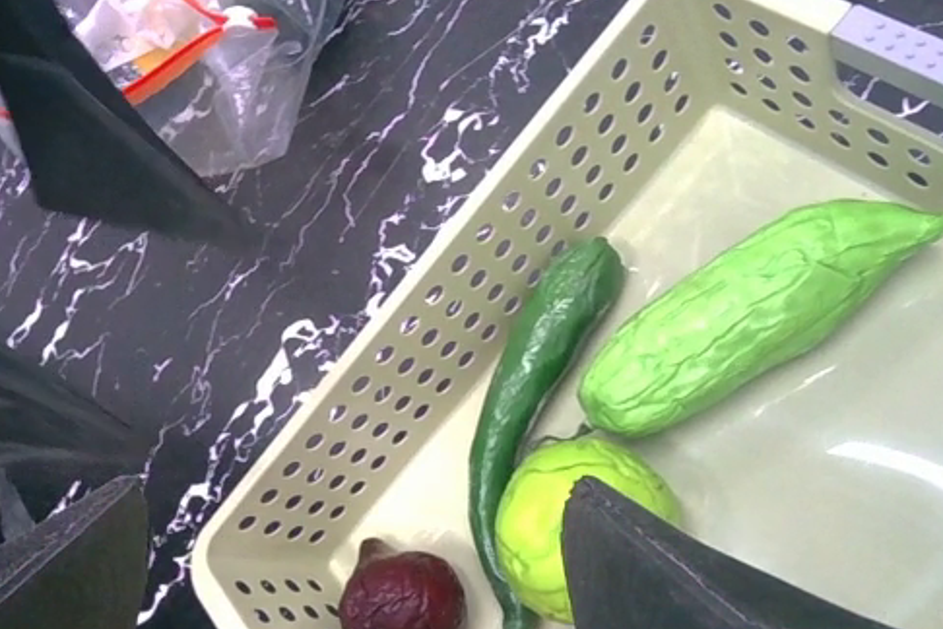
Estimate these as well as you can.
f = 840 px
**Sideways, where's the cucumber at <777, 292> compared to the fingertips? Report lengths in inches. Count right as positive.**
5.6

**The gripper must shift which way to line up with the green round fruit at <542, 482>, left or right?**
right

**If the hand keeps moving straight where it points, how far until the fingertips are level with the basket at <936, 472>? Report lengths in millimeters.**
72

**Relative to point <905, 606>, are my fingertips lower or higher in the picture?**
Higher

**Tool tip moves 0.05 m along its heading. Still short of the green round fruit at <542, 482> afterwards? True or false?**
True

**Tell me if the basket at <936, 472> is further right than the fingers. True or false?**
True

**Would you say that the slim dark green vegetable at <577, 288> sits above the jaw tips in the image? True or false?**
True

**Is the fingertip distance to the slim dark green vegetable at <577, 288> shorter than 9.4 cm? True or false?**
False

